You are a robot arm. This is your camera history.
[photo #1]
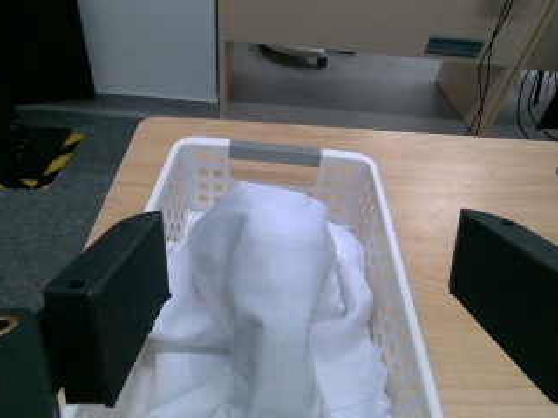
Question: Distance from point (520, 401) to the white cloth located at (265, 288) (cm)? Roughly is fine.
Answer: 22 centimeters

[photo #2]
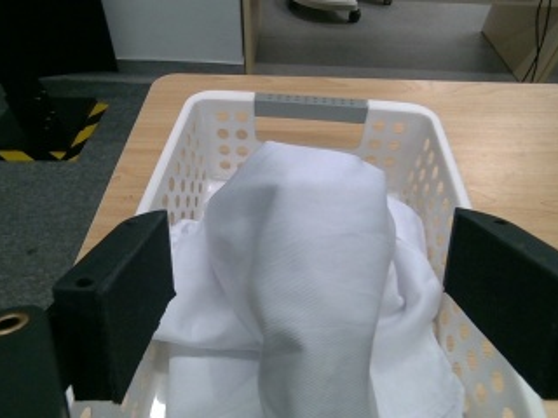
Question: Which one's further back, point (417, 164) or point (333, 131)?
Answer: point (333, 131)

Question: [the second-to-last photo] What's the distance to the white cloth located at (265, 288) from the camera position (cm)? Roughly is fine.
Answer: 18 centimeters

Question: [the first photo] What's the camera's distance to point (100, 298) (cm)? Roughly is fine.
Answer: 6 centimeters

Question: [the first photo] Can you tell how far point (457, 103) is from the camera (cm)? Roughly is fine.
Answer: 191 centimeters

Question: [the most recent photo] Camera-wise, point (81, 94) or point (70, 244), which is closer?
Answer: point (70, 244)

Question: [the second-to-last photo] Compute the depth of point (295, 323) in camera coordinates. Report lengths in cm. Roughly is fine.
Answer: 17 centimeters

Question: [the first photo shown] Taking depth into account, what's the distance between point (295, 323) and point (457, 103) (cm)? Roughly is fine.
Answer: 204 centimeters

